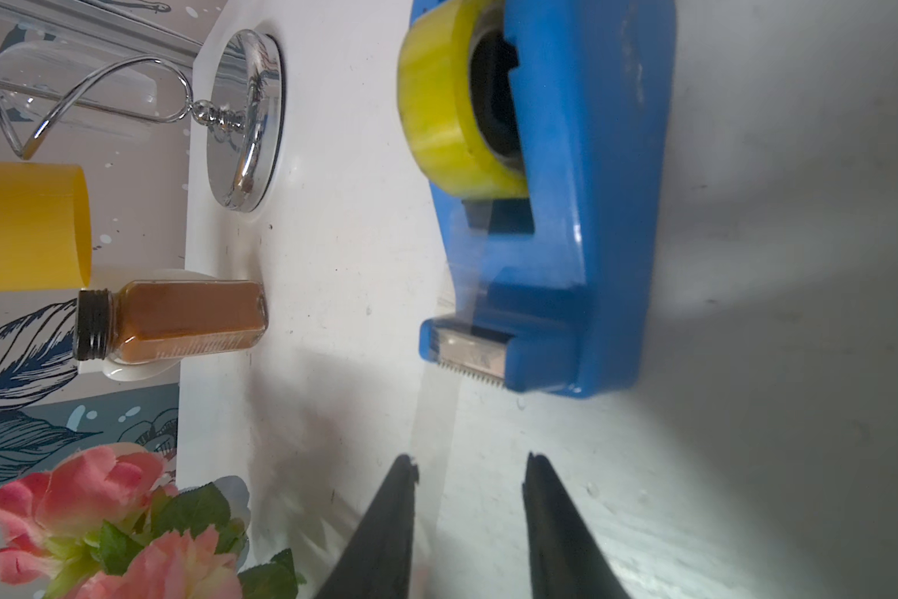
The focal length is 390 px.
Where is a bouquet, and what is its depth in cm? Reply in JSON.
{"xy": [125, 539], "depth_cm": 21.9}
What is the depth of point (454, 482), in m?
0.157
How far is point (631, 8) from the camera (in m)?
0.090
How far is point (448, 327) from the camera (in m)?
0.103
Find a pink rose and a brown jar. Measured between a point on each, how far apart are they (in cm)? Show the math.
Pink rose: at (179, 571), depth: about 15.8 cm
Brown jar: at (163, 319), depth: about 26.0 cm
Difference in the image plane: about 11.8 cm
Depth difference = 26.0 - 15.8 = 10.2 cm
Distance = sqrt(difference in the image plane^2 + depth difference^2) = sqrt(11.8^2 + 10.2^2) = 15.6 cm
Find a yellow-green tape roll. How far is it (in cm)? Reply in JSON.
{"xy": [459, 160], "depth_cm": 8.4}
